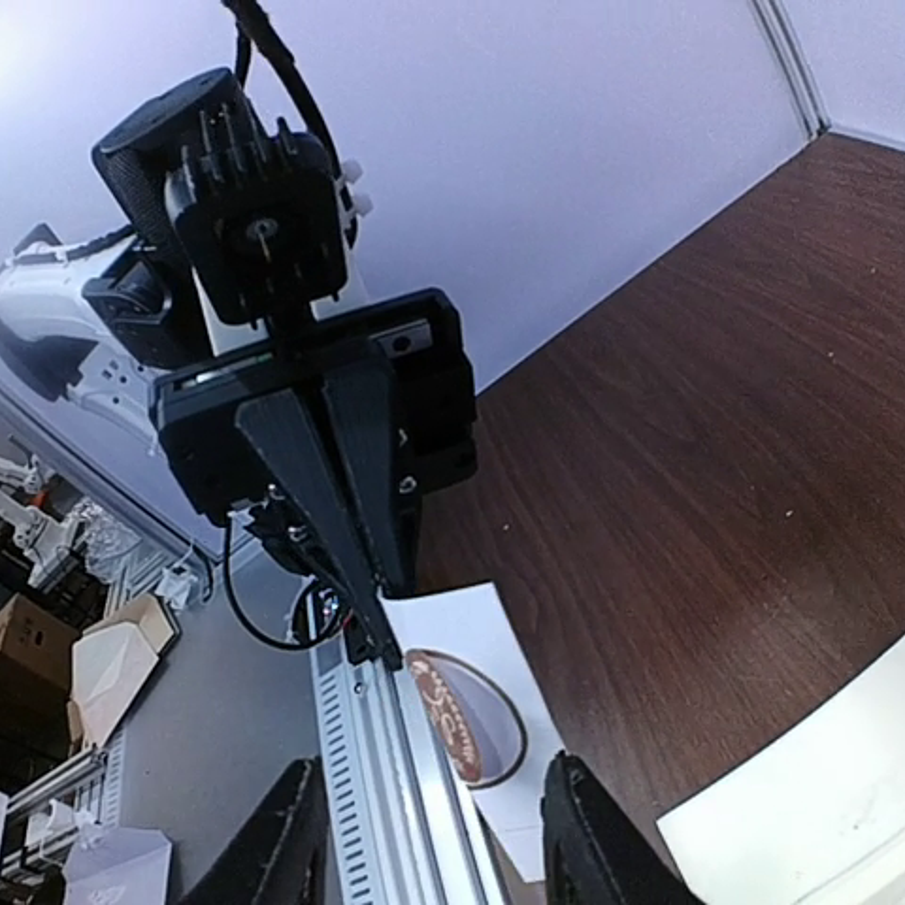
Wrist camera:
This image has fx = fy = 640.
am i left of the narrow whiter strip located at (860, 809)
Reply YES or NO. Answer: YES
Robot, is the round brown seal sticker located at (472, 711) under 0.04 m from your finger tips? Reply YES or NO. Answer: YES
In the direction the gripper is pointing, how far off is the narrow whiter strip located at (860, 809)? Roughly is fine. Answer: about 3 in
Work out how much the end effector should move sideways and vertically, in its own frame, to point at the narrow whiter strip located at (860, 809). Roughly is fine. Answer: right 9 in, down 7 in
